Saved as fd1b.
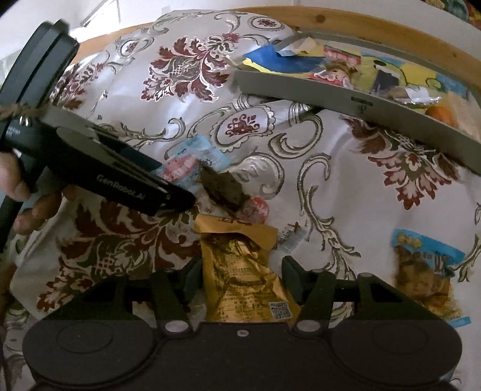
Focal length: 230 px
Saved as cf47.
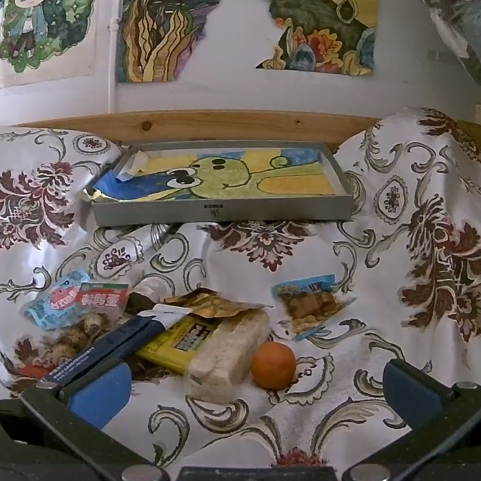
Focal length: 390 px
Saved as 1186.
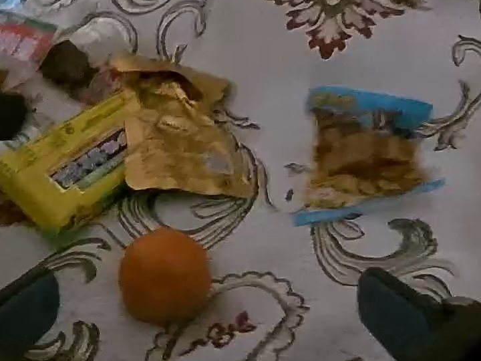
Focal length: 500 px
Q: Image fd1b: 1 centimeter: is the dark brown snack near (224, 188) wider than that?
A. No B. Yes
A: B
